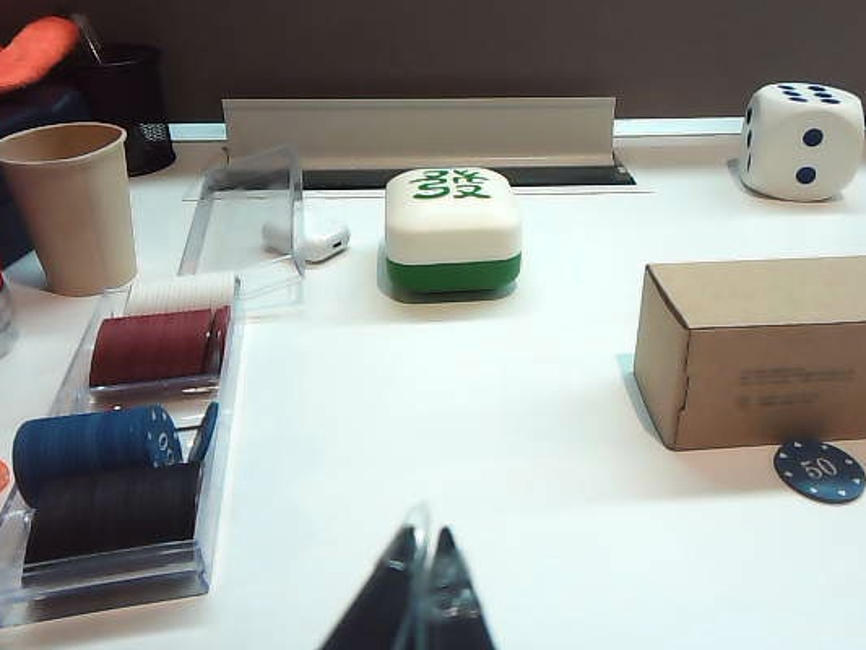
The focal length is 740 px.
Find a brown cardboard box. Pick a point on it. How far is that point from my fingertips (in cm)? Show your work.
Where the fingertips would meet: pixel (422, 557), depth ≈ 9.5 cm
Brown cardboard box: pixel (831, 346), depth ≈ 33.0 cm
Forward = object depth - fingertip depth = 33.0 - 9.5 = 23.5 cm
Right of the fingertips ≈ 15.9 cm
Down from the fingertips ≈ 0.0 cm
Total distance = sqrt(forward^2 + right^2 + down^2) = sqrt(23.5^2 + 15.9^2 + 0.0^2) = 28.4 cm
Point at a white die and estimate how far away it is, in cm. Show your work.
Pixel: (801, 138)
Opposite edges: (795, 200), (809, 84)
Apparent size = sqrt((809 - 795)^2 + (200 - 84)^2) = 117 px
Actual size ≈ 10.0 cm
Depth = focal length * actual size / apparent size = 740 * 10.0 / 117 = 63.2 cm
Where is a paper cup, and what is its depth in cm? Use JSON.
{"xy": [69, 203], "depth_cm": 43.8}
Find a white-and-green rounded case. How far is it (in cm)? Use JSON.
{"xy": [452, 229], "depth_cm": 44.2}
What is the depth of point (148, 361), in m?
0.357
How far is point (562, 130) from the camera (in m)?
0.709
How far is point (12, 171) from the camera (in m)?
0.419
